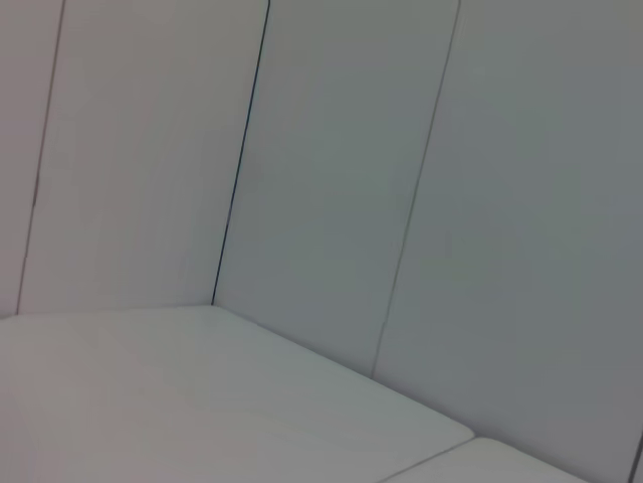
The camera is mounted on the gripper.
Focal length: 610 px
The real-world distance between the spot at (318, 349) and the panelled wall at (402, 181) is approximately 32.9 cm.
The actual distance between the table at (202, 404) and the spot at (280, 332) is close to 37.0 cm.
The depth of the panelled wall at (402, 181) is 98.4 cm.
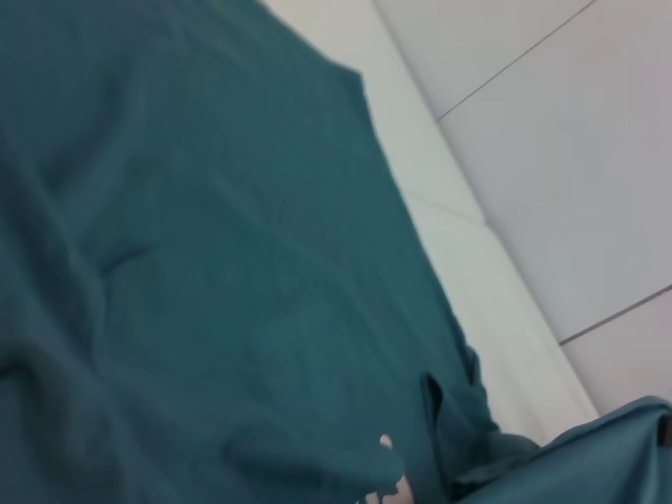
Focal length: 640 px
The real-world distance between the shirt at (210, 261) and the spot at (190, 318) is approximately 4.9 cm.
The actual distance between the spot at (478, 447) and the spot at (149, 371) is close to 28.6 cm.
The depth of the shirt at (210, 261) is 36.6 cm.
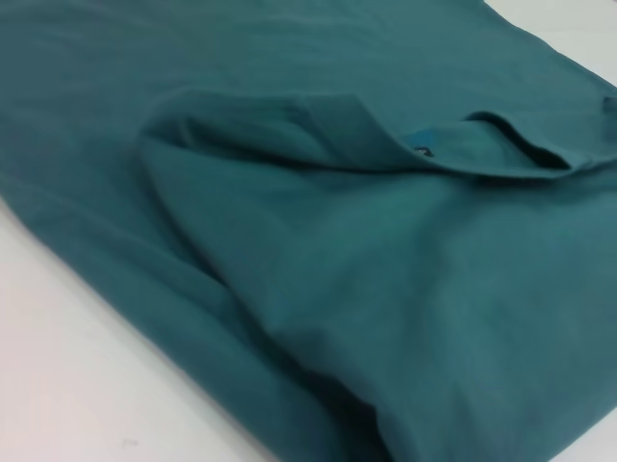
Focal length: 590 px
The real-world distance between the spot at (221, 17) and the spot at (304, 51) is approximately 7.2 cm.
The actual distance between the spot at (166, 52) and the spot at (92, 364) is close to 25.8 cm.
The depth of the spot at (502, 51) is 55.7 cm.
